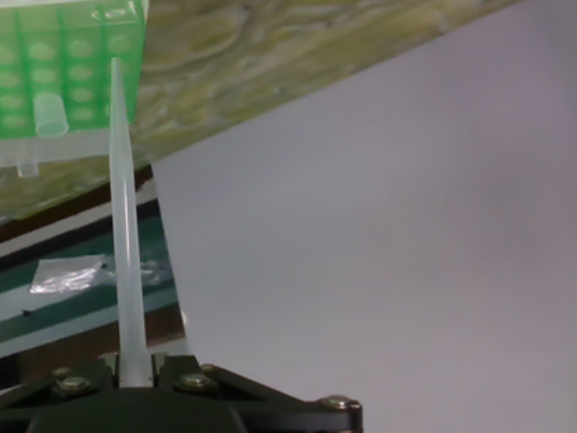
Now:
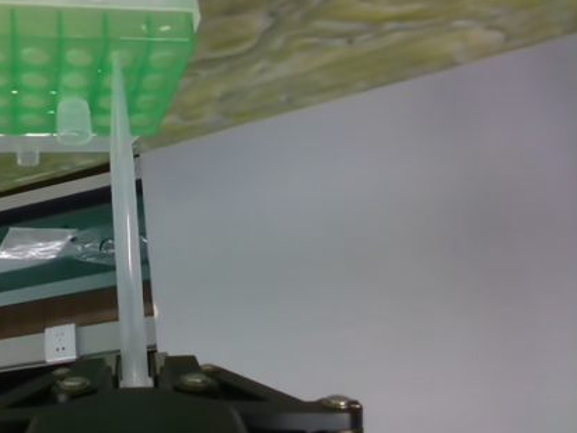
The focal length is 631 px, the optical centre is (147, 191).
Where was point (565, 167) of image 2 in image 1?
[571, 123]
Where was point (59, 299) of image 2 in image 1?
[102, 332]
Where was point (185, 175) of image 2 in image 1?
[198, 183]
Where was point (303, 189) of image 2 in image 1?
[314, 181]
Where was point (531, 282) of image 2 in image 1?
[554, 241]
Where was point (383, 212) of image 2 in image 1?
[395, 192]
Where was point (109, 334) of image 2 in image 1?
hidden
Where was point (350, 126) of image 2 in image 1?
[352, 113]
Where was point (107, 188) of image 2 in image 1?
hidden
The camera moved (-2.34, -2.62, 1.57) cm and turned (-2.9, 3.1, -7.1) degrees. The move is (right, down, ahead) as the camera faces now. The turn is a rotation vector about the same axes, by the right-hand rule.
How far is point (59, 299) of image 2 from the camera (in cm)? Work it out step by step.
Same point in image 1: (102, 332)
Lens distortion: small
Without the rotation = (102, 332) rotated by (2.9, -3.1, 7.1) degrees = (53, 291)
Parallax in y = 291 - 299 = -8 px, too small to triangulate
Depth ≈ 225.1 cm
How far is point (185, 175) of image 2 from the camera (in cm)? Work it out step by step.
Same point in image 1: (198, 183)
Lens distortion: small
Without the rotation = (198, 183) rotated by (2.9, -3.1, 7.1) degrees = (166, 155)
Parallax in y = 155 - 175 = -20 px
Pixels from centre = 155 - 191 = -36 px
Depth = (focal length * move down - pixels from centre * move ahead) / parallax = (631 * (-2.62) - (-36) * 1.57) / (-20) = (-1653.22 - (-56.52)) / (-20) = -1596.7 / (-20) = 79.8 cm
